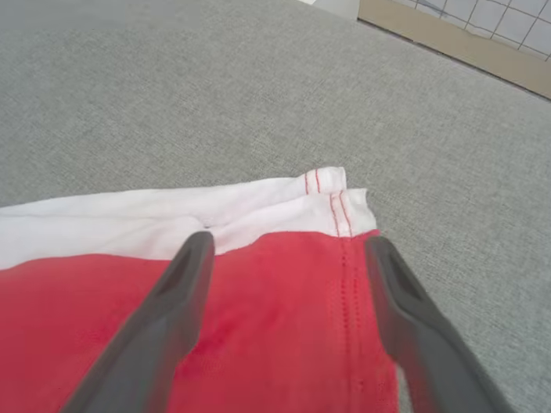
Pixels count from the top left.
(1) Tell me which of point 248,217 and point 35,136 is more distant from the lens.
Solution: Point 35,136
(2) Tell me the distance between point 219,354 and point 25,126. Use centimetres.
Solution: 17 centimetres
(3) In this picture, how far from the camera is point 61,144? Use centimetres.
Solution: 21 centimetres
